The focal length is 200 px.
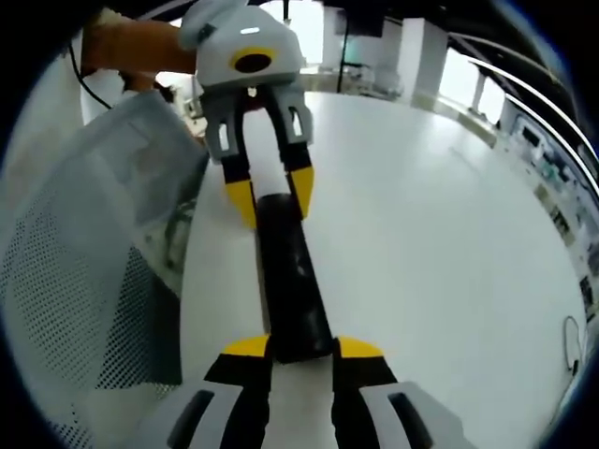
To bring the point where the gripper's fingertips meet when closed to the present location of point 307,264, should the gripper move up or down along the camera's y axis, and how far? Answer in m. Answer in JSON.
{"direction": "up", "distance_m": 0.036}

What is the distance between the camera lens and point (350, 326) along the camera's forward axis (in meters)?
0.132

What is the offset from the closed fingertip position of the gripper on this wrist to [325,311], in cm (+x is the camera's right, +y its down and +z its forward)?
(0.7, -0.1, 1.1)

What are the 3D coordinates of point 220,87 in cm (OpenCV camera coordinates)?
(-6.3, -12.0, 11.4)

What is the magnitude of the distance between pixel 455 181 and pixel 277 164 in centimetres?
31.6

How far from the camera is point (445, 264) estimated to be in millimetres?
166

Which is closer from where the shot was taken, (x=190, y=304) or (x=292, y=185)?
(x=190, y=304)

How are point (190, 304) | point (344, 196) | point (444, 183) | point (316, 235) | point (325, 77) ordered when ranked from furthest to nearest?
point (325, 77) > point (444, 183) > point (344, 196) > point (316, 235) > point (190, 304)

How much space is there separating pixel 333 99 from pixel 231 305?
0.657 m

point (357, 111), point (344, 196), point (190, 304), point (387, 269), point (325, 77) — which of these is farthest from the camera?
point (325, 77)

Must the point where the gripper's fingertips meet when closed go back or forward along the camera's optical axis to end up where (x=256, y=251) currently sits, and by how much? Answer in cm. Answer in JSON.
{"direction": "forward", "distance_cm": 4.0}

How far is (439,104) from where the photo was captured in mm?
1988

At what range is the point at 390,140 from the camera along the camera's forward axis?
0.336m

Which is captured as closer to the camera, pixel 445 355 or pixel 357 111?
pixel 445 355

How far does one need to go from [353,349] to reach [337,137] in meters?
0.336

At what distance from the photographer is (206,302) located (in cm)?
13.7

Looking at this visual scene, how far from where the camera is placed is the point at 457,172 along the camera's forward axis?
0.294m

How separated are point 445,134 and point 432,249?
57.1 centimetres

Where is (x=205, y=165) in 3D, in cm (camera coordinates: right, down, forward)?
(-14.3, -11.0, 26.1)

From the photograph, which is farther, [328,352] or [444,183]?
[444,183]

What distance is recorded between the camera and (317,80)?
149.8 centimetres

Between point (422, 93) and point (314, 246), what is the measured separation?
363.5 centimetres

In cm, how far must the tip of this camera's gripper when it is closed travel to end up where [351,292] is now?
3.8

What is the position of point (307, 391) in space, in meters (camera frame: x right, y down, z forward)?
(0.005, 0.102, 0.103)

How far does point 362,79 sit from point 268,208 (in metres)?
2.225

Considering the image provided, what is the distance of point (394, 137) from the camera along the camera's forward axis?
0.349 metres

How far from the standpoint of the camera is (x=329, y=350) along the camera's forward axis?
109 millimetres
